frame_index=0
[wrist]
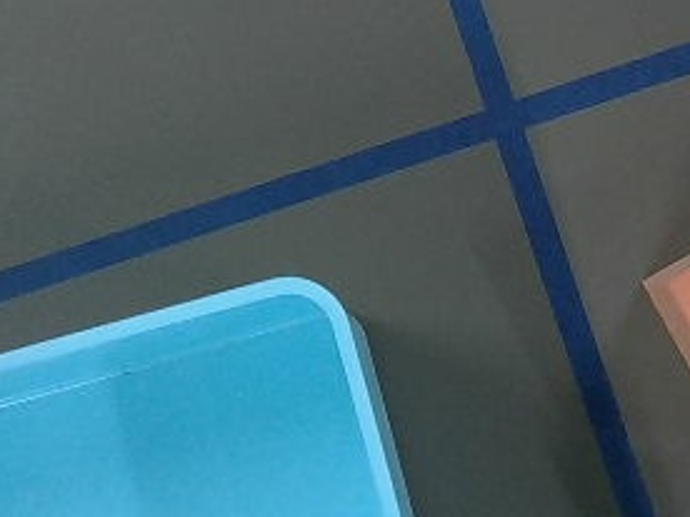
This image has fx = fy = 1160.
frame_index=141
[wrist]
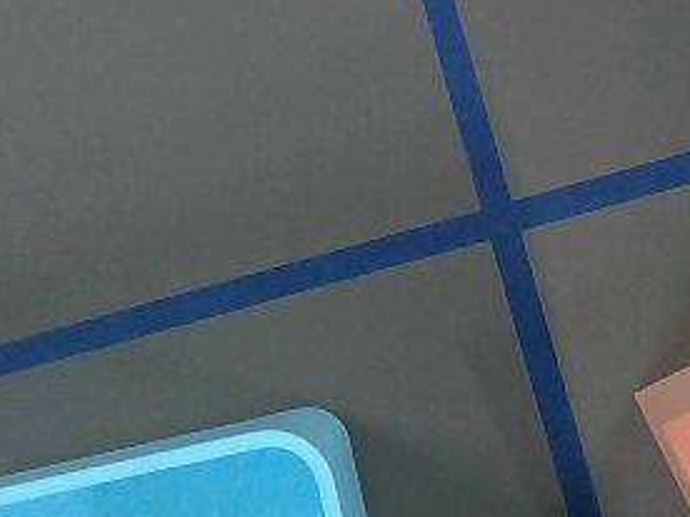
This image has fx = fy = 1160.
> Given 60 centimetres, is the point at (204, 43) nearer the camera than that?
Yes
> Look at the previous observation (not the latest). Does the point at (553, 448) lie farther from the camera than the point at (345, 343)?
Yes
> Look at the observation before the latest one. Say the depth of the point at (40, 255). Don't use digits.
Forty centimetres
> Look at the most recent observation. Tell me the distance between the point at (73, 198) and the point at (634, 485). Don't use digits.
Twenty centimetres
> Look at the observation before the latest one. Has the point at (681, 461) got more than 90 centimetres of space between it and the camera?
No
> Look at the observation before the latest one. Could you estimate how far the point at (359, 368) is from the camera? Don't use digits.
Twenty-nine centimetres
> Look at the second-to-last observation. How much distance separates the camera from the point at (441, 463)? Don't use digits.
Thirty-eight centimetres
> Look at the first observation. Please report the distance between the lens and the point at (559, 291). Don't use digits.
Thirty-eight centimetres
